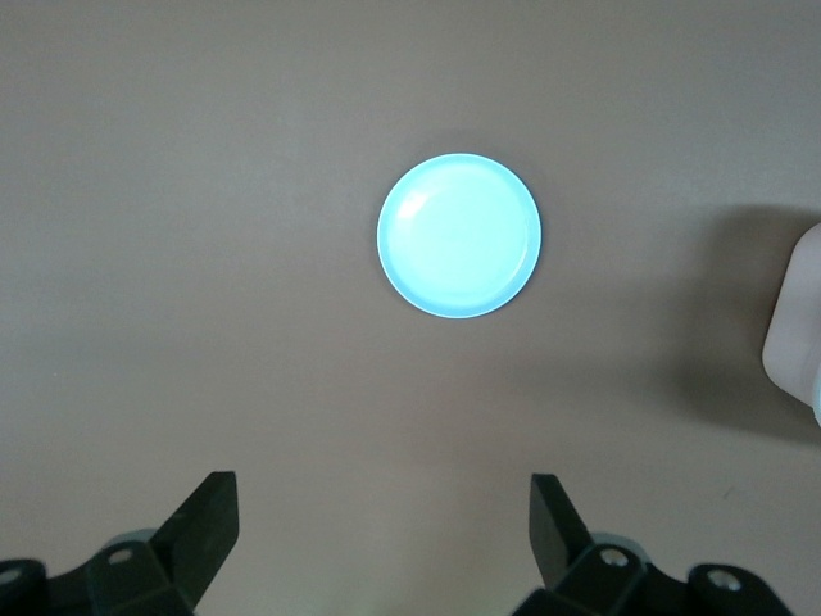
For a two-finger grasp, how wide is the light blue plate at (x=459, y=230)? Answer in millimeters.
185 millimeters
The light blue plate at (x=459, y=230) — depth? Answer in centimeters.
57.5 centimeters
